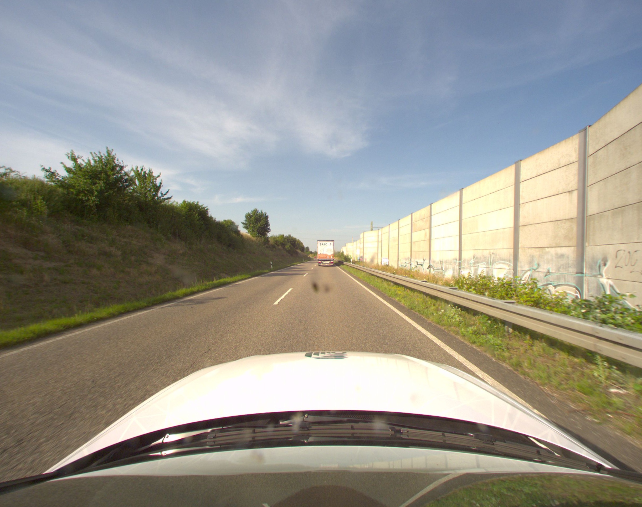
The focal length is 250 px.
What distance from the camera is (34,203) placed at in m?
12.4

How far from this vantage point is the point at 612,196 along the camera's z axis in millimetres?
7399

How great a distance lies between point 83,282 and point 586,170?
18.8 m

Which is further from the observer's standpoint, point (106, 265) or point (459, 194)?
point (459, 194)

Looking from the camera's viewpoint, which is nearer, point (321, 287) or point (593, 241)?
point (593, 241)

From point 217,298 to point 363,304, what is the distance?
5667 mm

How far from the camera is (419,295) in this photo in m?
9.03

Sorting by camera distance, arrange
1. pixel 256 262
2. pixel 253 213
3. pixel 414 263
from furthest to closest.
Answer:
pixel 253 213
pixel 256 262
pixel 414 263

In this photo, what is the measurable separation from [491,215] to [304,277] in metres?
12.7

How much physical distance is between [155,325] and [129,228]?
1543 centimetres

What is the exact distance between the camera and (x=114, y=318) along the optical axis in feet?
21.8

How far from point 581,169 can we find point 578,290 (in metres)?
4.21

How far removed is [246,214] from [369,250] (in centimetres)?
2826

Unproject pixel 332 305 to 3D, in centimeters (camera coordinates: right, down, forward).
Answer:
(37, 164, 802)

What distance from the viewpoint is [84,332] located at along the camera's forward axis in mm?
5370

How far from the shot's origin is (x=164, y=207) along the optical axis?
20.9 meters

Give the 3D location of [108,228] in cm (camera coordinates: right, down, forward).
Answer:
(-1331, -156, 1603)

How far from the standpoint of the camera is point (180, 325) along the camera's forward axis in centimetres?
591

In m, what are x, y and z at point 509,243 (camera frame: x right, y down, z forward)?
(9.18, -0.50, 12.39)

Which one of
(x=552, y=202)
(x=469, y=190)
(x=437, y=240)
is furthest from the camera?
(x=437, y=240)

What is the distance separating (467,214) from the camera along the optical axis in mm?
16141

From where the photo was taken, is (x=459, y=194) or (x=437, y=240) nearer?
(x=459, y=194)

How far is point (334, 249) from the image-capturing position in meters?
38.6
